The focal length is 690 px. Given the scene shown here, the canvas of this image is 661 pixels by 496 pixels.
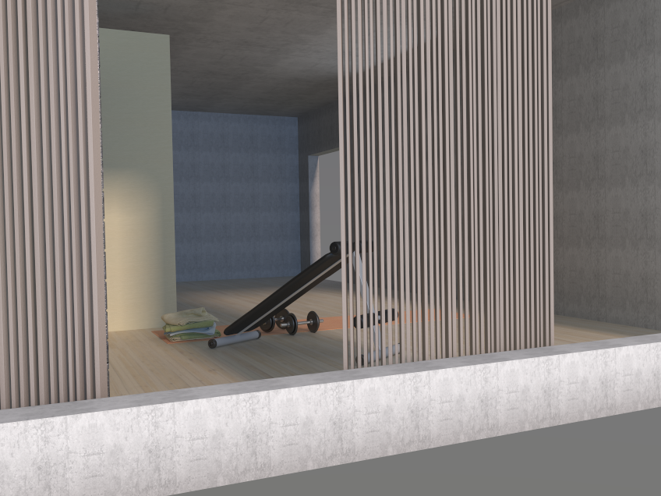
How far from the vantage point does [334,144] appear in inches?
420

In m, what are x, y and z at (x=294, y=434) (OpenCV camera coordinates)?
(-0.13, 0.68, 2.51)

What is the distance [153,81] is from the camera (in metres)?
5.95

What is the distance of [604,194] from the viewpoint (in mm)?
5694

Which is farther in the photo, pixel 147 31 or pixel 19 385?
pixel 147 31

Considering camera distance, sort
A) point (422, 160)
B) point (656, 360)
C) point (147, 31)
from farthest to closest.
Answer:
point (147, 31) → point (656, 360) → point (422, 160)

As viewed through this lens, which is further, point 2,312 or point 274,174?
point 274,174

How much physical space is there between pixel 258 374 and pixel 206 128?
811 centimetres

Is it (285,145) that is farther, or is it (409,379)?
(285,145)

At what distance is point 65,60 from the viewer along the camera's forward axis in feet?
7.86

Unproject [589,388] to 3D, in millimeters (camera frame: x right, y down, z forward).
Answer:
(1167, 633, 3074)

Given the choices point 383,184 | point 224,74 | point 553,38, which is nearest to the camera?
point 553,38

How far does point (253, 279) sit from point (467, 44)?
8.72m

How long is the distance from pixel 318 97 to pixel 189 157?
2486 millimetres

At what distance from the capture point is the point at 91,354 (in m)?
2.44

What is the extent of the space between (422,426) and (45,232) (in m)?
1.57

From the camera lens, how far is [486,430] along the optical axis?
285 cm

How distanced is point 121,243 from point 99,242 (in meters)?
3.55

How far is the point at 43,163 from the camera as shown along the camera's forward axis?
2.35 meters

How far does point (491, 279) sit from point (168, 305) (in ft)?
12.0

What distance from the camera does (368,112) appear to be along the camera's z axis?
2831 millimetres

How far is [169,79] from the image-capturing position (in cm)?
600

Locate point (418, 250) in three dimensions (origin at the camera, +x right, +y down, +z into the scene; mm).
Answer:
(378, 12, 2941)
